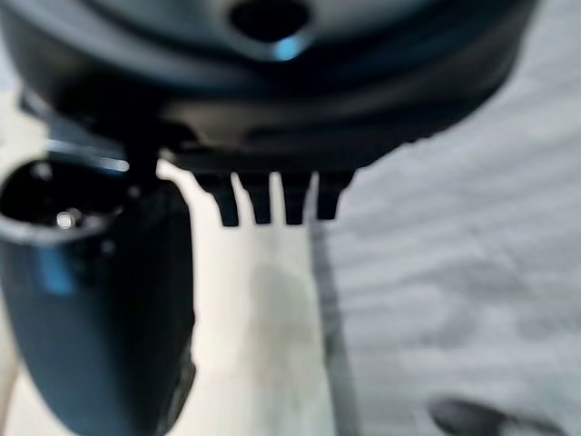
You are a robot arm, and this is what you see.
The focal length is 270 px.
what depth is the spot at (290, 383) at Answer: 38.0 cm
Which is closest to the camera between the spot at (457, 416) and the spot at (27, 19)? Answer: The spot at (27, 19)
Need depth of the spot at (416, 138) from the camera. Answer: 6.3 cm
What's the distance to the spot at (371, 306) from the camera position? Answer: 63.8 cm
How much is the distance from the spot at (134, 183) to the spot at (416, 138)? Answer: 7.1 cm
